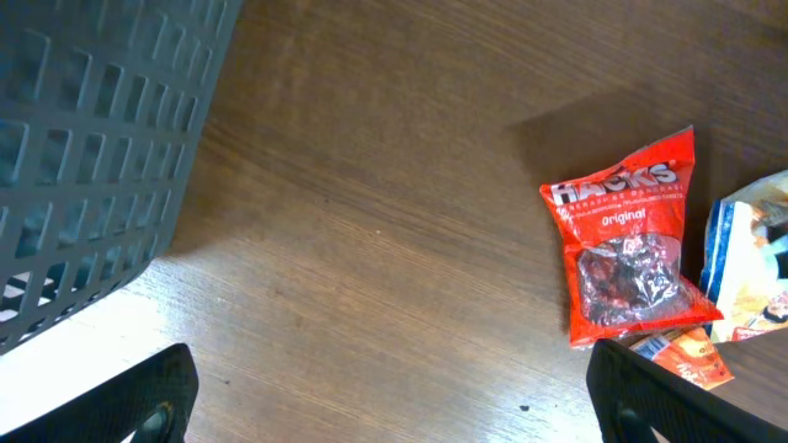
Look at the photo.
Is more or less of the red bag at column 617, row 208 found on the photo's right half than on its left half? Format: JSON
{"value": "more"}
Say someone nudges the red bag at column 617, row 208 straight away from the middle of the picture. Would it slide right or left? Format: JSON
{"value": "right"}
